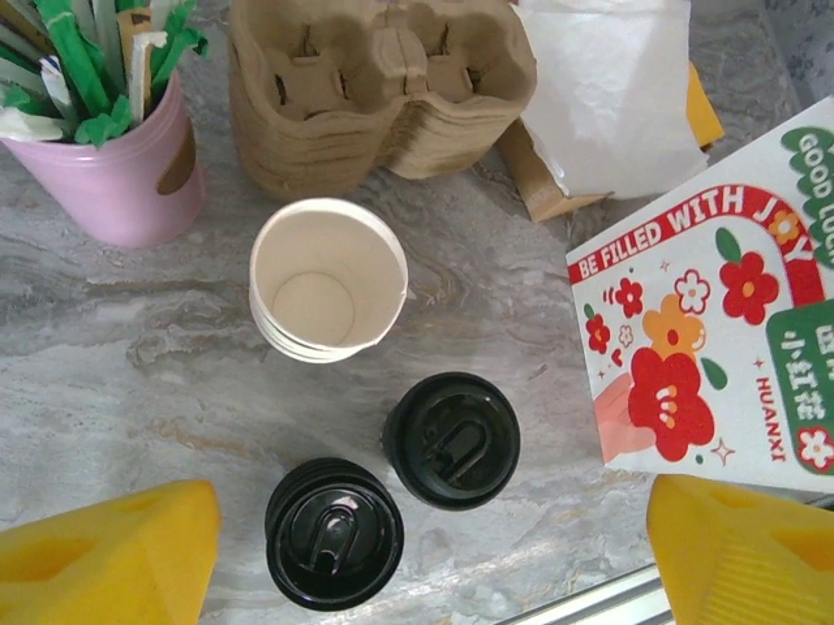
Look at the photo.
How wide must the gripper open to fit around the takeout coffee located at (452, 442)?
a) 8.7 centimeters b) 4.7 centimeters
a) 8.7 centimeters

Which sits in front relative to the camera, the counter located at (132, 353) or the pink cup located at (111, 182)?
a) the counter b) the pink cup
b) the pink cup

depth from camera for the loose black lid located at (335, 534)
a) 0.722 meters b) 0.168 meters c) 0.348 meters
c) 0.348 meters

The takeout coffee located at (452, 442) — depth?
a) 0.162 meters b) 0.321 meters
b) 0.321 meters

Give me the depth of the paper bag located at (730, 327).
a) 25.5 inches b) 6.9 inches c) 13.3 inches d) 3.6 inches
c) 13.3 inches

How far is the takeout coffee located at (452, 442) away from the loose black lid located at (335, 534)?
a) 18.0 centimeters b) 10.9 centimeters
b) 10.9 centimeters

